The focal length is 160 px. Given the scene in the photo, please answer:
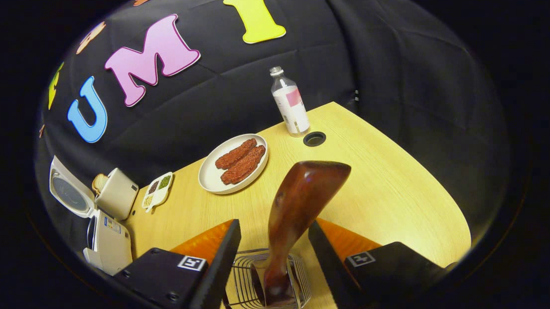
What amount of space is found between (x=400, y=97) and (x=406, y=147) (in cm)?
26.9

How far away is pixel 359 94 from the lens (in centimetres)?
64.1

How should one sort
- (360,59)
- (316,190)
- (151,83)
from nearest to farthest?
(316,190)
(151,83)
(360,59)

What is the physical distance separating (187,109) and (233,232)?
53.7 centimetres

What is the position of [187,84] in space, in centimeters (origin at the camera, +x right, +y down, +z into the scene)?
(-30.0, -27.4, 43.8)

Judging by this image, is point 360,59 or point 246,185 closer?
point 246,185

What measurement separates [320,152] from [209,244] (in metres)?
0.295

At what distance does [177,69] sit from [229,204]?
0.514 metres

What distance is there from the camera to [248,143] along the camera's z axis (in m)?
0.424

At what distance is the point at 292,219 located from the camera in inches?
2.73

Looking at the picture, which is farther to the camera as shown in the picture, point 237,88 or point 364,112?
point 364,112

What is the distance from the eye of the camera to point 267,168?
35.4cm

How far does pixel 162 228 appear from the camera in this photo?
301 mm

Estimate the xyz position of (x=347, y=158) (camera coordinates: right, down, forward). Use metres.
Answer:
(0.143, 0.009, 0.290)

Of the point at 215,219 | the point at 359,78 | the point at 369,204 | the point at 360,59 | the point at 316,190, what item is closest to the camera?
the point at 316,190

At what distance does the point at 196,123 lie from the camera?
1.747ft

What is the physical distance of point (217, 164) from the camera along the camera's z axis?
0.411 metres

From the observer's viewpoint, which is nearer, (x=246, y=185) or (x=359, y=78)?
(x=246, y=185)

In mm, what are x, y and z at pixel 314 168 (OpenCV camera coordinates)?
(16, 6, 61)

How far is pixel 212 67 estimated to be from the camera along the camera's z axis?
43.2 cm

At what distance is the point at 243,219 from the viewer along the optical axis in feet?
0.876

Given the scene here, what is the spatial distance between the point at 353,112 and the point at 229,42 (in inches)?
26.51

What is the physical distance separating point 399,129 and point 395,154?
18.20 inches
